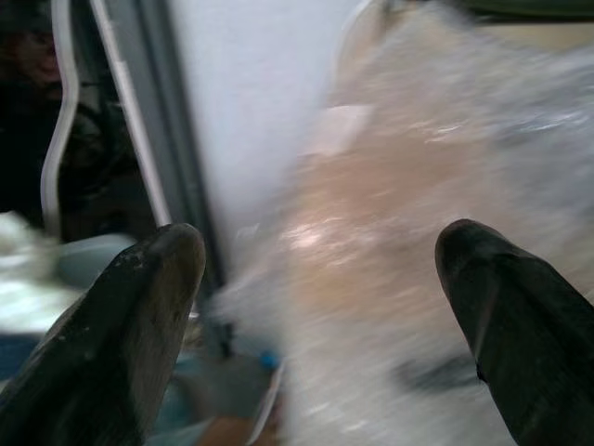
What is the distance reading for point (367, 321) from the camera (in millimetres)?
171

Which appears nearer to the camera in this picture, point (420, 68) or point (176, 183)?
point (420, 68)

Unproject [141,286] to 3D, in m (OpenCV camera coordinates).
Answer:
(-0.029, 0.012, 0.068)

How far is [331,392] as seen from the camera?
0.198 metres

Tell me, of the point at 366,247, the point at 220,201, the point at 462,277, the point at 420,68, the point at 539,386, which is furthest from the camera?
the point at 220,201

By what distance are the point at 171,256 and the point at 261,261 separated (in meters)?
0.114

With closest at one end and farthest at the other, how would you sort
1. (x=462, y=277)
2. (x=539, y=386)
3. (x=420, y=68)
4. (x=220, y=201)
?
(x=539, y=386), (x=462, y=277), (x=420, y=68), (x=220, y=201)

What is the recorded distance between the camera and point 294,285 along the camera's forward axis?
17.9 cm

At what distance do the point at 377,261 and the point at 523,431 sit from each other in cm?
9.3

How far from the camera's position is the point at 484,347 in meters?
0.079

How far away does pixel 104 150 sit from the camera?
894mm

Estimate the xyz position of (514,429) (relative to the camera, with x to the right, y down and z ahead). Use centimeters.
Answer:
(4.1, 4.0, 7.3)

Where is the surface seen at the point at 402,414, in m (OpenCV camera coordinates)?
(0.050, 0.094, 0.184)

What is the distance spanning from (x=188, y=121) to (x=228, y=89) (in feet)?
0.344

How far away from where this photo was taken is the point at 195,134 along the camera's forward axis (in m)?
0.751

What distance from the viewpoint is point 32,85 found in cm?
85.5

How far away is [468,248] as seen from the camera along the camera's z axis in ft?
0.288

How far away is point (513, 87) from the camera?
17.2 centimetres

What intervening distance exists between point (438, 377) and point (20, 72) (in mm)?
1054

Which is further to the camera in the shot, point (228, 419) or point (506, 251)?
point (228, 419)

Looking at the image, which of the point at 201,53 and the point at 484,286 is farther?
the point at 201,53

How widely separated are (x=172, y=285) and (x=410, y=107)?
0.481 ft

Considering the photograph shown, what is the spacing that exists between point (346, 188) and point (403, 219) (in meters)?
0.028
